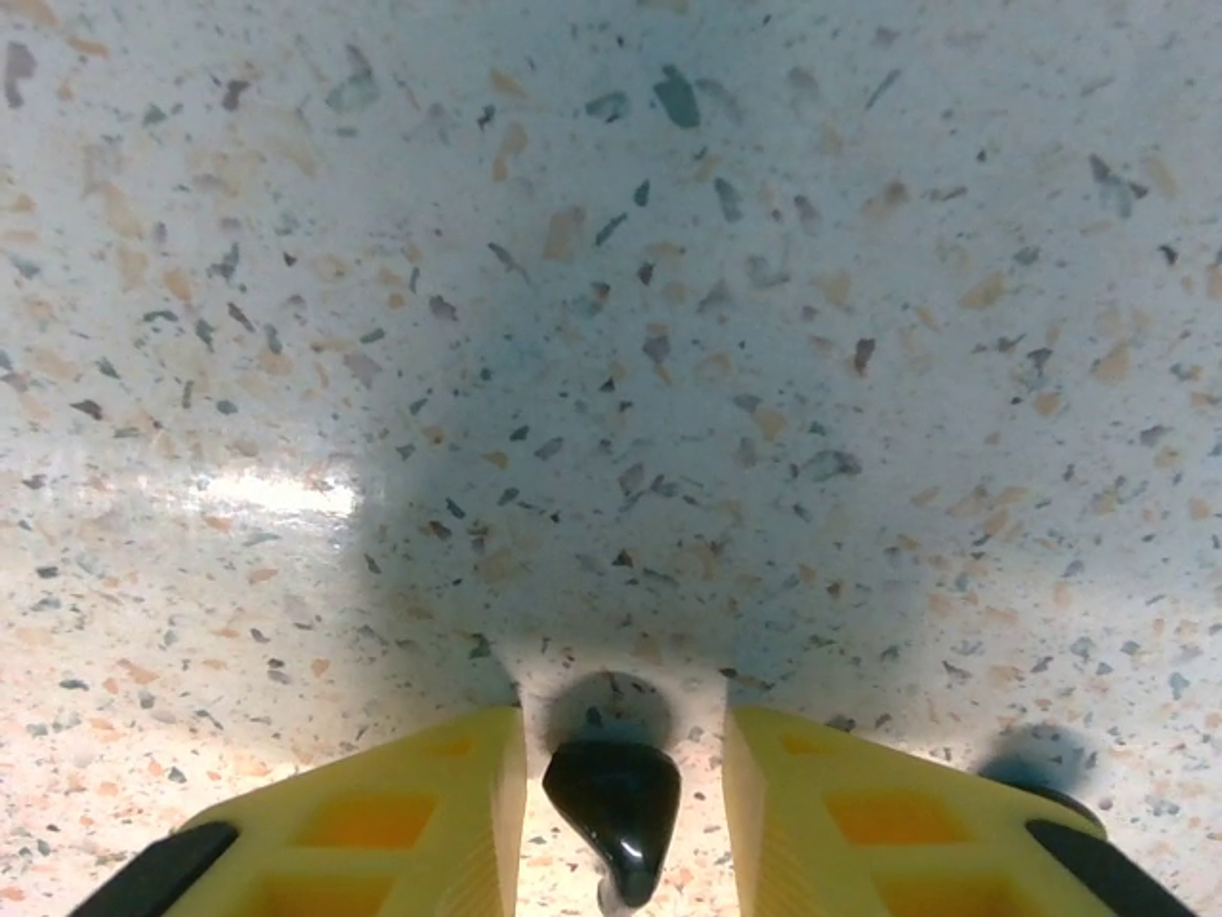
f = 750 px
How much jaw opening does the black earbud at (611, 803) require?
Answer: roughly 13 mm
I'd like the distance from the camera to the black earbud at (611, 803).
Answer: roughly 87 mm
